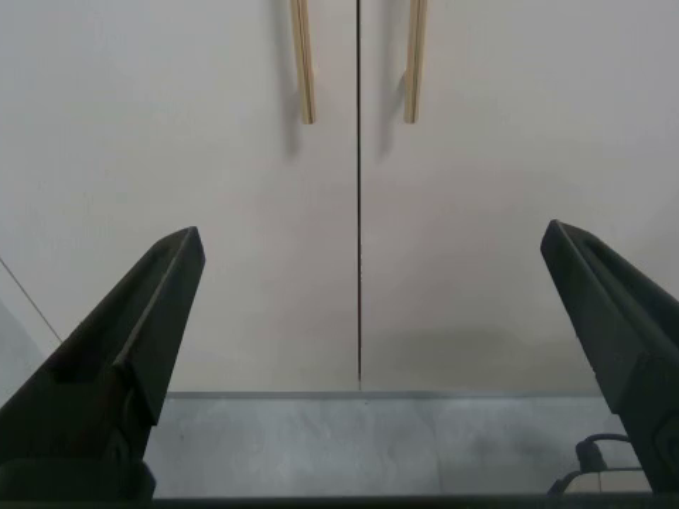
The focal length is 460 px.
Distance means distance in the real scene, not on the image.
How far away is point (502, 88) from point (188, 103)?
0.254 meters

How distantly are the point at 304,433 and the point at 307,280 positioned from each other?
1.298ft

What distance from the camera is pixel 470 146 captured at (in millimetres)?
404

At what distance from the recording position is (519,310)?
22.36 inches

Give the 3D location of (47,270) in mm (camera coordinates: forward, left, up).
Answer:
(521, 335, -18)

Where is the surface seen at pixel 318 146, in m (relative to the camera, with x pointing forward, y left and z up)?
(0.405, 0.018, 0.095)

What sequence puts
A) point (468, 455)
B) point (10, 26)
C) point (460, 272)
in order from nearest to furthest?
point (10, 26) < point (460, 272) < point (468, 455)

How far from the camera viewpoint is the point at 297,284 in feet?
1.759

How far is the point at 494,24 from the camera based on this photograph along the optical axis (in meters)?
0.331

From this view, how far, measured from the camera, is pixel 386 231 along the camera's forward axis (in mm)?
475

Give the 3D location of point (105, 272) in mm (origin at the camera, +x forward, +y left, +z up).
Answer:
(523, 268, -20)

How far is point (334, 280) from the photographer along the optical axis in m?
0.532

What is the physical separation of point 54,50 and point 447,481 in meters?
0.757

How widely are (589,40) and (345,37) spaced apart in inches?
7.13

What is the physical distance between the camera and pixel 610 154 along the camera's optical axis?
0.409 meters

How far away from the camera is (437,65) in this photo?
35.3cm

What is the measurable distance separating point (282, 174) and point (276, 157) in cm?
1.8

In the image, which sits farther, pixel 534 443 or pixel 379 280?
pixel 534 443

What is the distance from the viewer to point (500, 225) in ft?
1.541

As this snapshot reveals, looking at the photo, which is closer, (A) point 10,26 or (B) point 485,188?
(A) point 10,26

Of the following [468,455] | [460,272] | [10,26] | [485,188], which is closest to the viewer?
[10,26]

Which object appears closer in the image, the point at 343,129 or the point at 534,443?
the point at 343,129

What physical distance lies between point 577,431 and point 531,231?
19.50 inches
